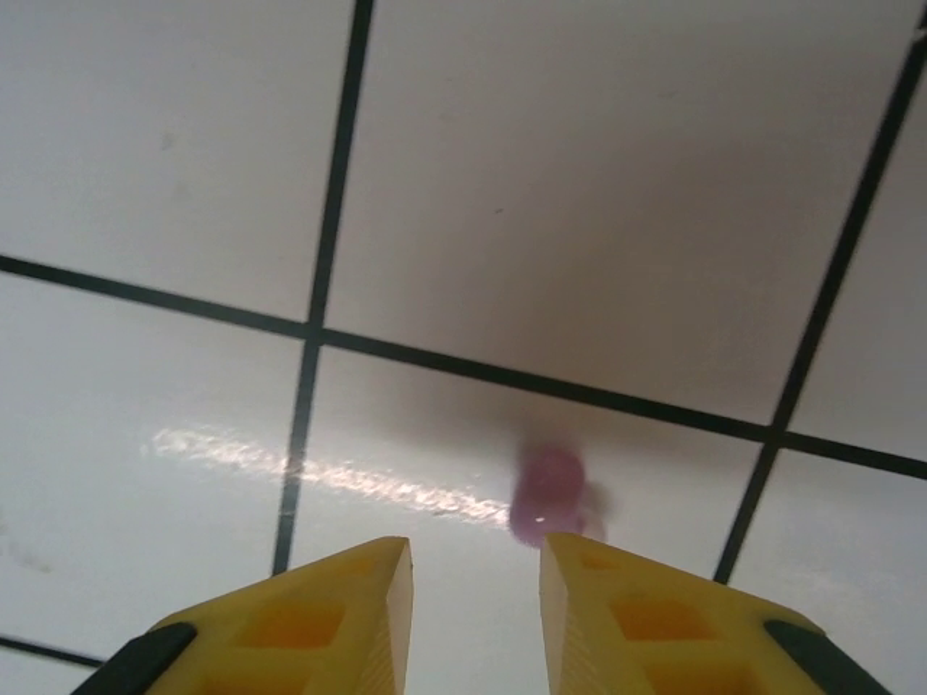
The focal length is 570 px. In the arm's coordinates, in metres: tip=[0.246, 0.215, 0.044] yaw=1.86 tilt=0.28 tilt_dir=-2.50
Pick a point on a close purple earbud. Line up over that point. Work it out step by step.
Close purple earbud: at (551, 493)
Where the gripper would land: (489, 479)
Gap right in the image ≈ 0.014 m
Gap up in the image ≈ -0.002 m
Image right, in the arm's axes = (cos(yaw), sin(yaw)) = (cos(1.86), sin(1.86)) = (-0.285, 0.958)
Image up, in the arm's axes = (-sin(yaw), cos(yaw)) = (-0.958, -0.285)
Move = gap right × image right + gap up × image up = 0.014 × (-0.285, 0.958) + (-0.002) × (-0.958, -0.285) = (-0.002, 0.014) m
Target = tip + move = (0.246, 0.215) + (-0.002, 0.014) = (0.244, 0.229) m
Length of the move = √((-0.002)² + 0.014²) = 0.014 m
Lined up already (within 0.02 m)? 0.014 < 0.02, so yes
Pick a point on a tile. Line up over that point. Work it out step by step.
Tile: at (609, 175)
Where the gripper would land: (489, 479)
Gap right in the image ≈ 0.024 m
Gap up in the image ≈ 0.063 m
Image right, in the arm's axes = (cos(yaw), sin(yaw)) = (cos(1.86), sin(1.86)) = (-0.285, 0.958)
Image up, in the arm's axes = (-sin(yaw), cos(yaw)) = (-0.958, -0.285)
Move = gap right × image right + gap up × image up = 0.024 × (-0.285, 0.958) + 0.063 × (-0.958, -0.285) = (-0.067, 0.005) m
Target = tip + move = (0.246, 0.215) + (-0.067, 0.005) = (0.179, 0.220) m
Length of the move = √((-0.067)² + 0.005²) = 0.067 m
Lined up already (within 0.02 m)? 0.067 ≥ 0.02, so no
